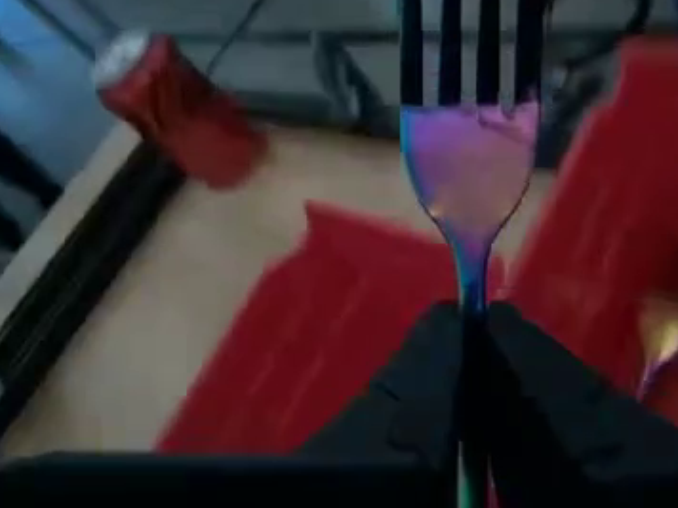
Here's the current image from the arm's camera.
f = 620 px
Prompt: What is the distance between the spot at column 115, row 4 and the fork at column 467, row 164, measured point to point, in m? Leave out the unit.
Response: 3.847

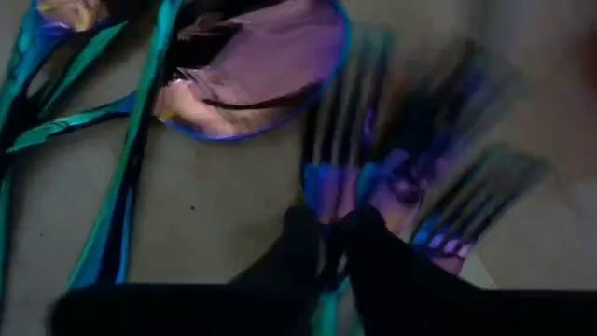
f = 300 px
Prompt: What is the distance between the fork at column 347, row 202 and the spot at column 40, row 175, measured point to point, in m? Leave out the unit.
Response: 0.097

